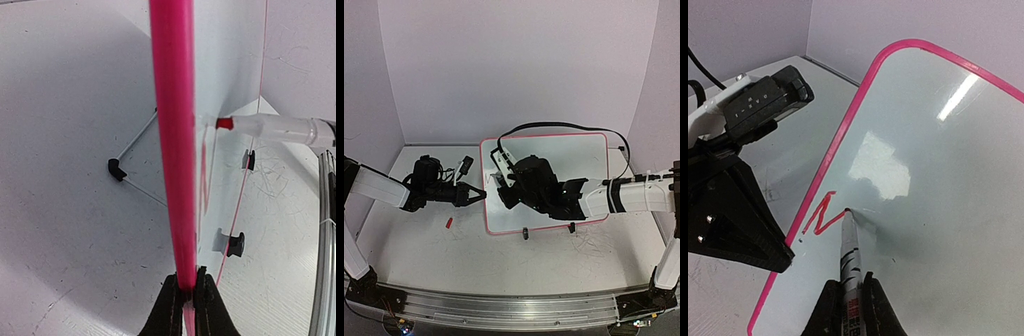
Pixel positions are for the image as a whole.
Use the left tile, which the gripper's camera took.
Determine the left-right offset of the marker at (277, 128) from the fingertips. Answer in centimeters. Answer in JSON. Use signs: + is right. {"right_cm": 2.7}
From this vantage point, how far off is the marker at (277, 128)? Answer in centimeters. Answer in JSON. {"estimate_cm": 7.5}
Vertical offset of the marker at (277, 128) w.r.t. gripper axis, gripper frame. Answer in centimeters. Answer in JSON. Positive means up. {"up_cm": 6.3}
